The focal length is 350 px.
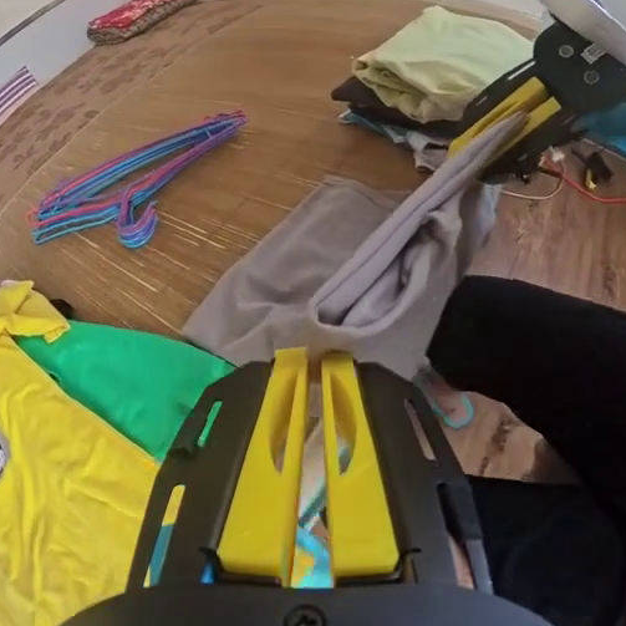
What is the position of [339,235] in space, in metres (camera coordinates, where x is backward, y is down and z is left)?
(-0.494, -0.110, -0.037)

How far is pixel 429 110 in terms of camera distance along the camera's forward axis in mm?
482

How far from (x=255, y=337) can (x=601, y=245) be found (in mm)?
1379

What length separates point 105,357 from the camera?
443mm

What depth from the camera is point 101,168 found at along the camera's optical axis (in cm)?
63.8

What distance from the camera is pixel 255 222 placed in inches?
21.67

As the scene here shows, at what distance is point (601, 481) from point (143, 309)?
0.642 metres

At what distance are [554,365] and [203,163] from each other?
68.0cm

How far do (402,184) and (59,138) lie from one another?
3.581ft

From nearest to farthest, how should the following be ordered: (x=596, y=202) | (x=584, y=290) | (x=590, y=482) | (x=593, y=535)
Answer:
(x=593, y=535)
(x=590, y=482)
(x=584, y=290)
(x=596, y=202)

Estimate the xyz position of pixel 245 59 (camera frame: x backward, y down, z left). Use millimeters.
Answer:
(-894, -754, 199)

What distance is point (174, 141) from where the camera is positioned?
0.656 meters

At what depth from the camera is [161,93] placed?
2.883 feet

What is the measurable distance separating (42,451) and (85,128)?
97.9cm

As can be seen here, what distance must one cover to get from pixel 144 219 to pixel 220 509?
56.1cm

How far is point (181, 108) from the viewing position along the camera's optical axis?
2.624 feet

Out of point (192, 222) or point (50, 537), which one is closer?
point (50, 537)

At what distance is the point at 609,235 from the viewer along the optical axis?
1.092 metres

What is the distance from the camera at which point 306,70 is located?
798 millimetres

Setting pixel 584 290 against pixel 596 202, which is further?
pixel 596 202

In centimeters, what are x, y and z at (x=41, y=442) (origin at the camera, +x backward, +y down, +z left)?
(-36.0, 15.9, 35.8)

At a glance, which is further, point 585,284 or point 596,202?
point 596,202

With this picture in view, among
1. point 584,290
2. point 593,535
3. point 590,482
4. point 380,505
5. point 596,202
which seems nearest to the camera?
point 380,505
